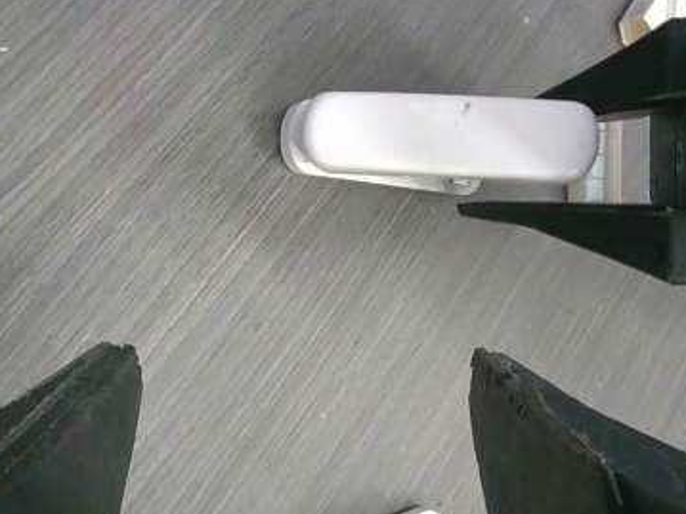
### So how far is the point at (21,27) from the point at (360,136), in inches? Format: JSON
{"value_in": 4.6}

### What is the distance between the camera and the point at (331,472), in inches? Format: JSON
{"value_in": 12.6}

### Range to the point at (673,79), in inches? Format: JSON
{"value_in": 9.1}

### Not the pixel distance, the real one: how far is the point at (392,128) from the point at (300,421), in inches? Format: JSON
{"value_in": 5.0}

